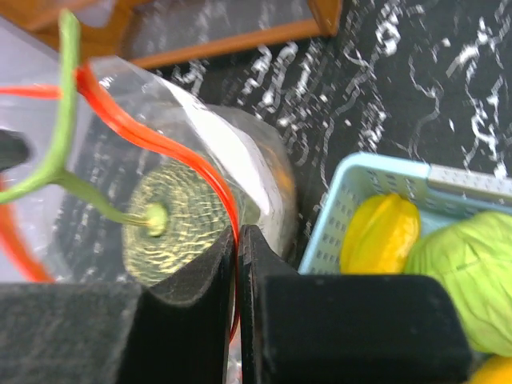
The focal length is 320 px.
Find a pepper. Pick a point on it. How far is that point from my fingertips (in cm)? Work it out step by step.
Where the fingertips would meet: pixel (239, 230), depth: about 14.9 cm
Pepper: pixel (382, 232), depth: about 25.3 cm
Ahead = object depth - fingertip depth = 25.3 - 14.9 = 10.4 cm
Right of the fingertips: about 11.0 cm
Down from the fingertips: about 1.3 cm
Straight-line distance = sqrt(ahead^2 + right^2 + down^2) = sqrt(10.4^2 + 11.0^2 + 1.3^2) = 15.2 cm
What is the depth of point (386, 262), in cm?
25.3
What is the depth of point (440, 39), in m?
0.329
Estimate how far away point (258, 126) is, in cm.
40.1
